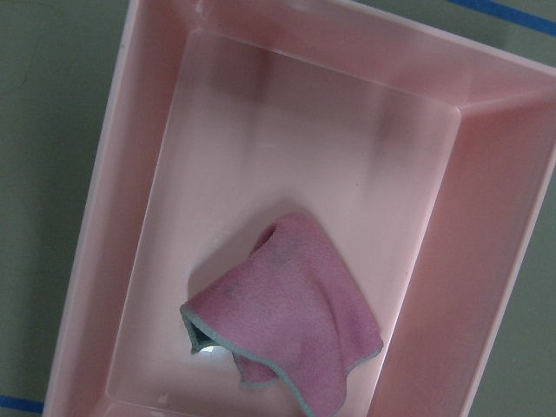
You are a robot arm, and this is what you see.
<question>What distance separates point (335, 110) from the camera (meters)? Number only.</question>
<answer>0.312</answer>
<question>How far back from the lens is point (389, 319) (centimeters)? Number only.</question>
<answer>34.3</answer>
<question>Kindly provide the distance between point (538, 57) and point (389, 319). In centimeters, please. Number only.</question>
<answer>24.5</answer>
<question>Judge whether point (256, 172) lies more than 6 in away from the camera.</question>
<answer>yes</answer>
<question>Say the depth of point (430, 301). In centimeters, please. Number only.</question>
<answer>30.7</answer>
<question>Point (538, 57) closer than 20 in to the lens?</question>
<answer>yes</answer>
